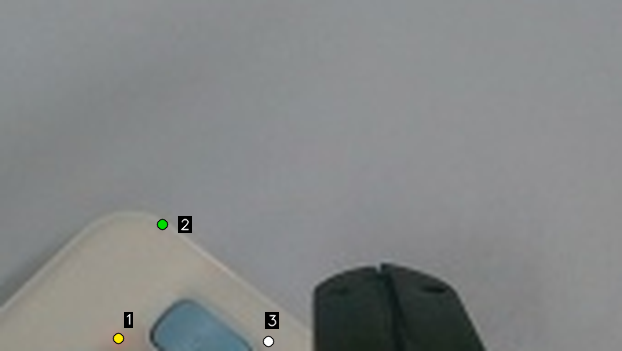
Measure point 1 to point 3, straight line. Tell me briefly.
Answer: The actual distance between point 1 and point 3 is close to 1.1 inches.
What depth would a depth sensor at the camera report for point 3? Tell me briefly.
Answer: The z-distance from the camera to point 3 is 5.8 inches.
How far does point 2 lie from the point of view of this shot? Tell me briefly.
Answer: Along the camera's viewing axis, point 2 is 6.2 inches out.
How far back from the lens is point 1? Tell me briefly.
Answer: Point 1 sits 5.6 inches from the camera.
